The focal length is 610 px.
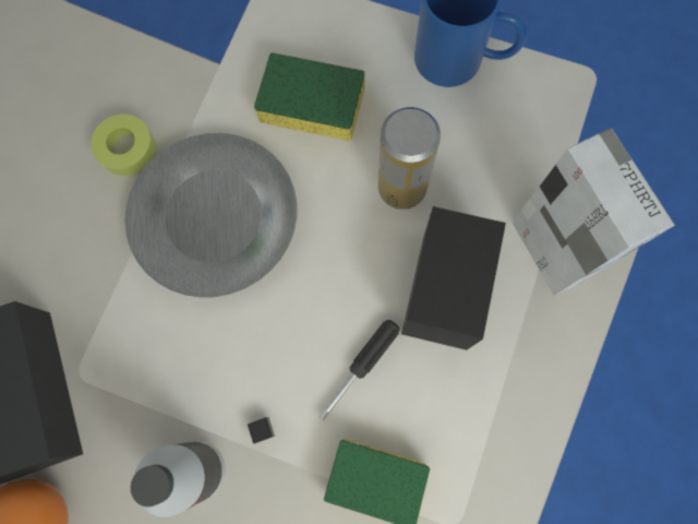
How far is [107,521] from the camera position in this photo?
59.1cm

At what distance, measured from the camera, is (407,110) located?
541mm

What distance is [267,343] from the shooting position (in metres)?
0.628

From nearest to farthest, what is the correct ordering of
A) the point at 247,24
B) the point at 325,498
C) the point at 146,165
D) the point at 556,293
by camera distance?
the point at 325,498, the point at 556,293, the point at 146,165, the point at 247,24

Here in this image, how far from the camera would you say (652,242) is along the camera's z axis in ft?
5.203

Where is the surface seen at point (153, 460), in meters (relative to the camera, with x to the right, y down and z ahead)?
(-0.159, 0.161, 0.497)

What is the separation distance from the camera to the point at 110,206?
67.0 cm

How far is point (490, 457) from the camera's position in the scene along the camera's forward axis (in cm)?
59.5

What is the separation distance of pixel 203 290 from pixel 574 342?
38.2 cm

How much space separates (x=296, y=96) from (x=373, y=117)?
0.091 meters

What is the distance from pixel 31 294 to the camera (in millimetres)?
649

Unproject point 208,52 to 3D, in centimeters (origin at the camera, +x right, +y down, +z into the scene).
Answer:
(-40.3, -60.1, 176.0)

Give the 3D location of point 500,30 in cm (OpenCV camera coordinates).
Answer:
(43.2, -66.3, 175.2)

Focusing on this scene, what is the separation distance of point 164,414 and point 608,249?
442mm

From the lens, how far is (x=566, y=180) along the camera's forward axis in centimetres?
49.6

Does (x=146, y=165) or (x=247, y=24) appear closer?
(x=146, y=165)

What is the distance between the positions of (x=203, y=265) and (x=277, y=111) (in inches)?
7.15

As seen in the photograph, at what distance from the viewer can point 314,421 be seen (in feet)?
1.995

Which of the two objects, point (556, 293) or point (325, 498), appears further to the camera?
point (556, 293)

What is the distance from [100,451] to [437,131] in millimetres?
449

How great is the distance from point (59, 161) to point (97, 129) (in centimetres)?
5.9

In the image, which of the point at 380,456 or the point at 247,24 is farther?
the point at 247,24

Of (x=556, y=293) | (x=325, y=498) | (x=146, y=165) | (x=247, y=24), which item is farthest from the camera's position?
(x=247, y=24)
